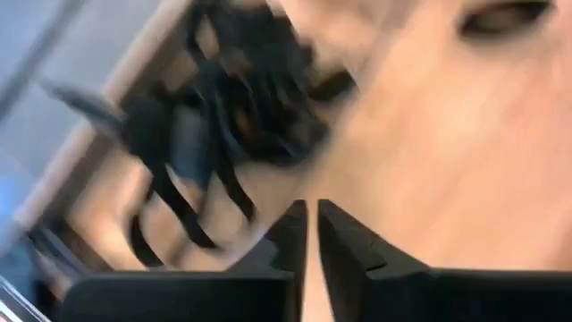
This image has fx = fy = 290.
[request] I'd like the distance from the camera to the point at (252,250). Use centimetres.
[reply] The point at (252,250) sits about 6.7 cm away.
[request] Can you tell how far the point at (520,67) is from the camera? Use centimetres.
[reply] The point at (520,67) sits about 21.1 cm away.
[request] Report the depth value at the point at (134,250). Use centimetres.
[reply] 24.4 cm.
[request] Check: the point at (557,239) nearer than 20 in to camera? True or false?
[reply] True.
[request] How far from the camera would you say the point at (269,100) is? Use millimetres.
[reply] 222 mm or so.
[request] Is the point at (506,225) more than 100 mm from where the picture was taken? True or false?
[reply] True.
